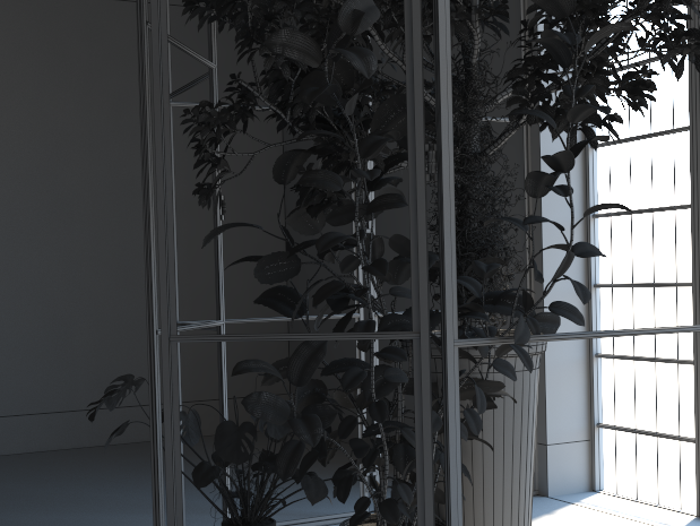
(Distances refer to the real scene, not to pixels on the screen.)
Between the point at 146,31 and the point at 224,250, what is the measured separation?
17.7ft

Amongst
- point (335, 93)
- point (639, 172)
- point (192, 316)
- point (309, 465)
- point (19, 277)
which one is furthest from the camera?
point (192, 316)

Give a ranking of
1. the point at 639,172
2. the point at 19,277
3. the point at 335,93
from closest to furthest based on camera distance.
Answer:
1. the point at 335,93
2. the point at 639,172
3. the point at 19,277

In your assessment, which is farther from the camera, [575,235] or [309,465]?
[575,235]

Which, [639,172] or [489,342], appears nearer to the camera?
[489,342]

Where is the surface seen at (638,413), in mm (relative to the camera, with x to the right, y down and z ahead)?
(1662, 874, 5937)

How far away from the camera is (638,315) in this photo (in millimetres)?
5935

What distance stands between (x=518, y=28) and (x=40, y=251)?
4198 millimetres

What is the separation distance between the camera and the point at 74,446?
26.7 feet

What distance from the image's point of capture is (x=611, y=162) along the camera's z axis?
6.12m

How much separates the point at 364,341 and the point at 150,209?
0.99 m

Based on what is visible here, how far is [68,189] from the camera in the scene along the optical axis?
8.20 meters

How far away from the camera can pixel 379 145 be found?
2993 mm

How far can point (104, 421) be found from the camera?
828 centimetres

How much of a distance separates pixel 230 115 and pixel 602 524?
10.1 feet

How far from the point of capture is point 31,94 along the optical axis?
808 cm

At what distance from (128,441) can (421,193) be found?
6.09m

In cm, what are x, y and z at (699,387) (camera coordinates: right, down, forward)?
(186, 67, 551)

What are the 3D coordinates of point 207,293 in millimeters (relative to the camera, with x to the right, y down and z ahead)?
(-1257, 269, 8773)

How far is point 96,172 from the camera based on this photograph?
8.32 meters

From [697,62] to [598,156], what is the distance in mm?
2932

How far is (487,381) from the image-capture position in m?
3.28

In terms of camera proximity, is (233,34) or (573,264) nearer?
(573,264)
